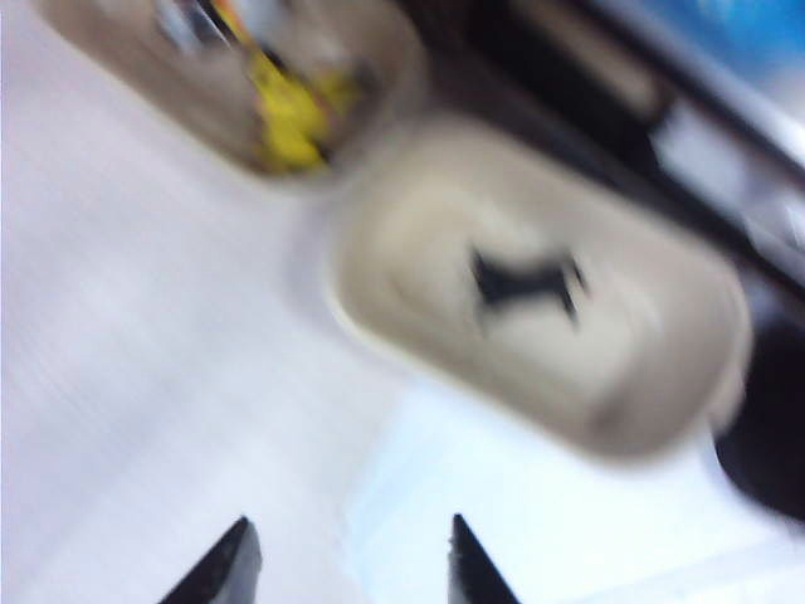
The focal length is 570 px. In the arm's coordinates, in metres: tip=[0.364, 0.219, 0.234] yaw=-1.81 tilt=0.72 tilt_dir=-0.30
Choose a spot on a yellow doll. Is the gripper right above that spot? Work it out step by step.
Yellow doll: pixel (292, 120)
Where the gripper would land: (377, 439)
Offset right in the image ~ -0.045 m
Offset up in the image ~ 0.156 m
Image right, in the arm's axes = (cos(yaw), sin(yaw)) = (cos(-1.81), sin(-1.81)) = (-0.237, -0.972)
Image up, in the arm's axes = (-sin(yaw), cos(yaw)) = (0.972, -0.237)
Move = offset right * image right + offset up * image up = -0.045 * (-0.237, -0.972) + 0.156 * (0.972, -0.237) = (0.162, 0.007) m
New position = tip + move = (0.364, 0.219) + (0.162, 0.007) = (0.526, 0.226) m
Distance to move = sqrt(0.162**2 + 0.007**2) = 0.162 m
Lined up (within 0.02 m)? 0.162 >= 0.02, so no
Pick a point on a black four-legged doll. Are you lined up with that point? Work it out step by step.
Black four-legged doll: pixel (522, 283)
Where the gripper would land: (377, 439)
Offset right in the image ~ 0.072 m
Offset up in the image ~ 0.079 m
Image right, in the arm's axes = (cos(yaw), sin(yaw)) = (cos(-1.81), sin(-1.81)) = (-0.237, -0.972)
Image up, in the arm's axes = (-sin(yaw), cos(yaw)) = (0.972, -0.237)
Move = offset right * image right + offset up * image up = 0.072 * (-0.237, -0.972) + 0.079 * (0.972, -0.237) = (0.060, -0.089) m
New position = tip + move = (0.364, 0.219) + (0.060, -0.089) = (0.424, 0.130) m
Distance to move = sqrt(0.060**2 + (-0.089)**2) = 0.107 m
Lined up (within 0.02 m)? 0.107 >= 0.02, so no
